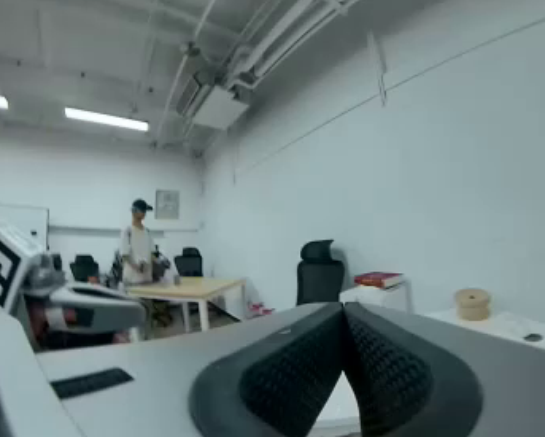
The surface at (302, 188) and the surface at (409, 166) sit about 114 centimeters from each other.
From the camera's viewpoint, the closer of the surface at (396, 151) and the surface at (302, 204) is the surface at (396, 151).
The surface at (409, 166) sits 129 centimeters from the camera.
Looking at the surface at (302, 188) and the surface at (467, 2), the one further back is the surface at (302, 188).
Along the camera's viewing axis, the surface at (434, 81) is 109 centimeters out.
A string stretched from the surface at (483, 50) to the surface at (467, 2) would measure 43 centimeters.
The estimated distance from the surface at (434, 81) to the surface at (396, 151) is 52 centimeters.
